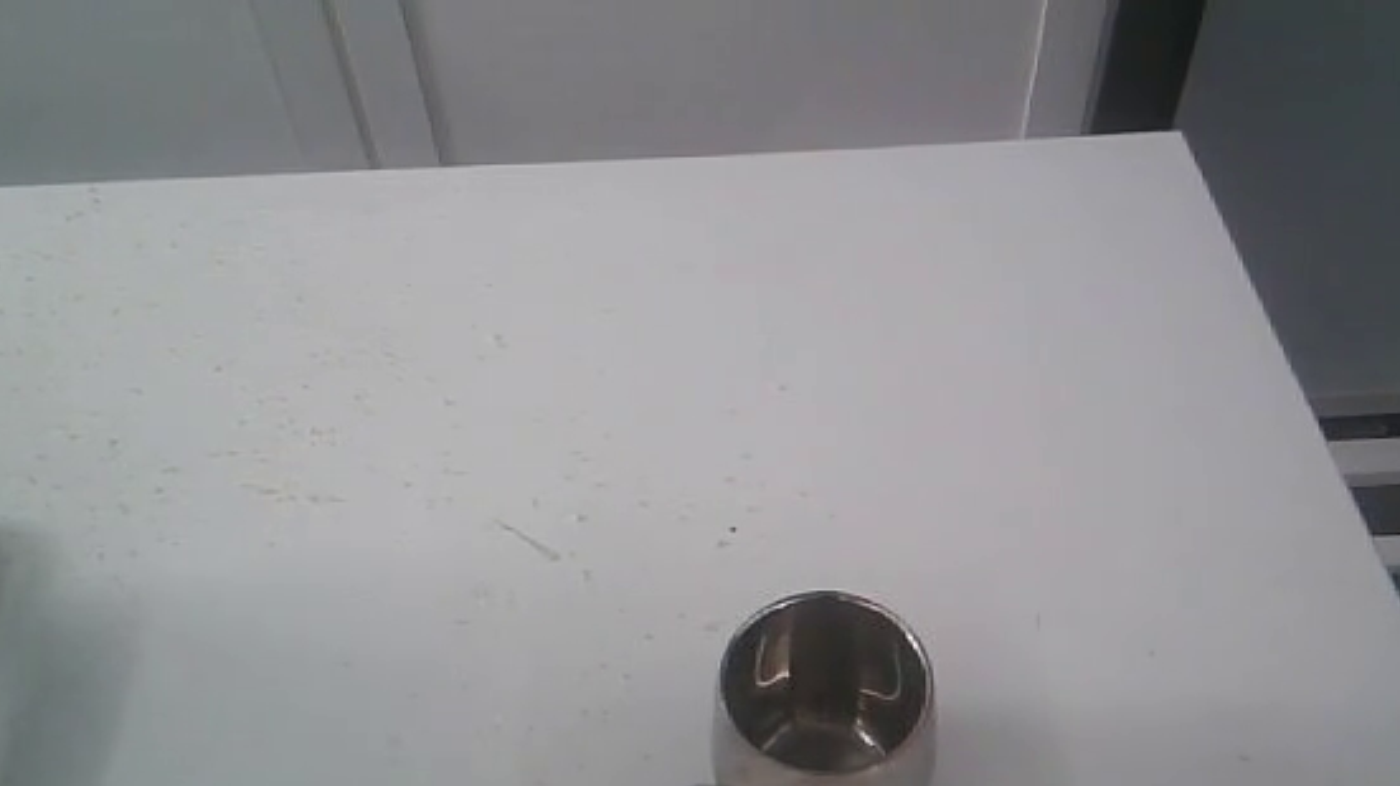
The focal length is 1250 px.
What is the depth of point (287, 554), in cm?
52.4
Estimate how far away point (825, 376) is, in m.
0.578
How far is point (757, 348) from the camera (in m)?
0.592
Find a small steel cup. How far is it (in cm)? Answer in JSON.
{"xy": [825, 690], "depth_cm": 43.5}
